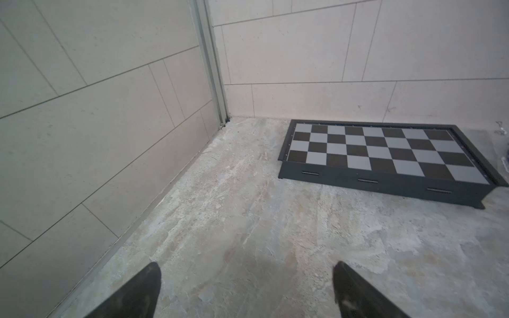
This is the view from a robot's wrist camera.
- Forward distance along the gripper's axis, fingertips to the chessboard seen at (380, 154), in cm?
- approx. 17.5 cm
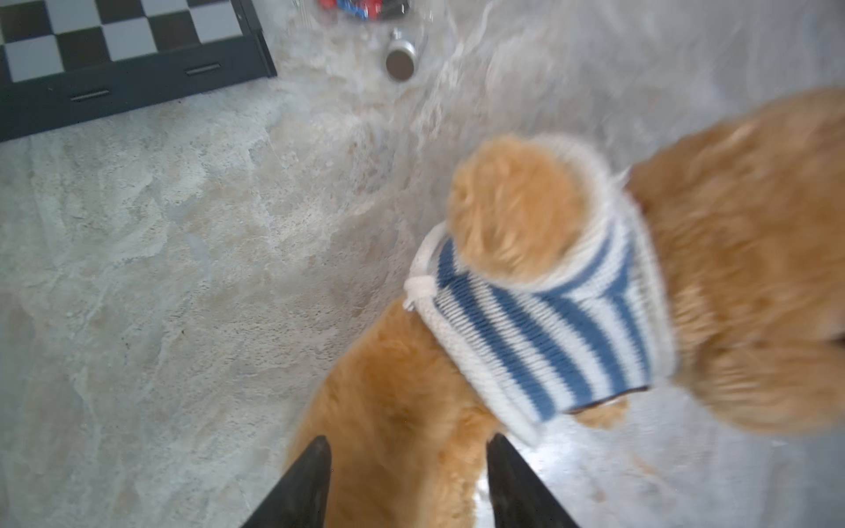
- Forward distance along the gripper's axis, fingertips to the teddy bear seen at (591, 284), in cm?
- approx. 3.1 cm
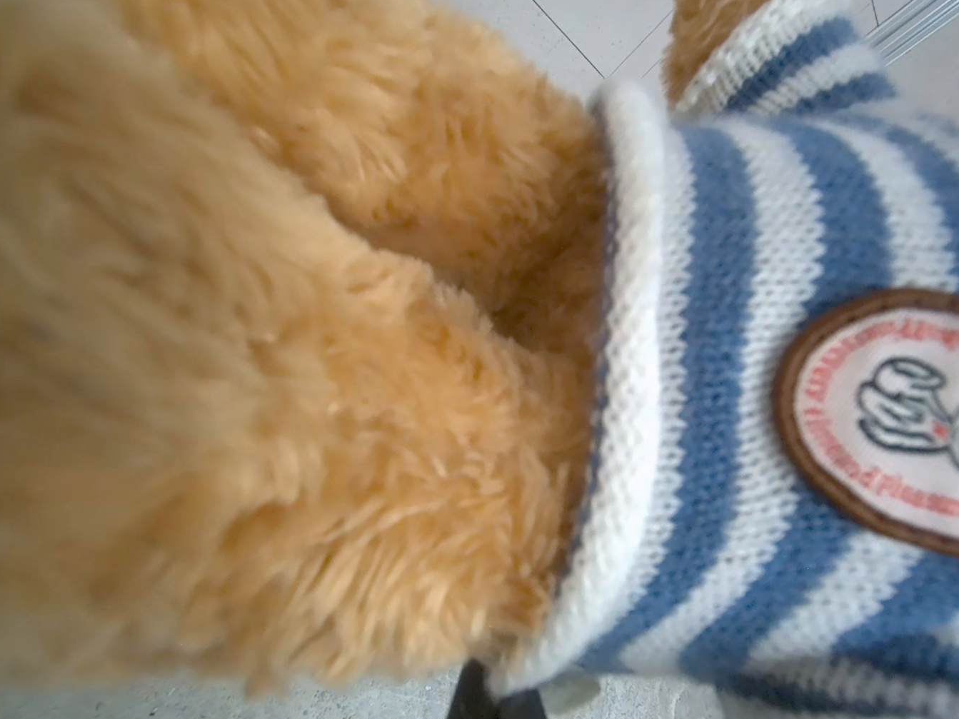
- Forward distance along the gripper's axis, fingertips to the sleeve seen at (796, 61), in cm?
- approx. 4.3 cm
